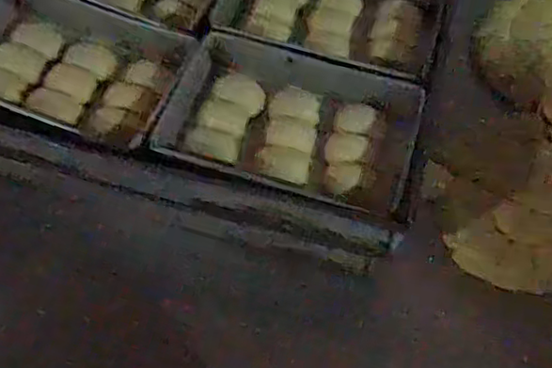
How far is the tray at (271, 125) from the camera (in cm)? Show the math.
Endpoints: (173, 91), (412, 155)
True size ≈ 21.9 cm
Size in the image = √((412 − 173)² + (155 − 91)²) = 247 px
Focal length ≈ 620 px
Depth = focal length × true size ÷ size in the image = 620 × 21.9 ÷ 247 = 55.0 cm
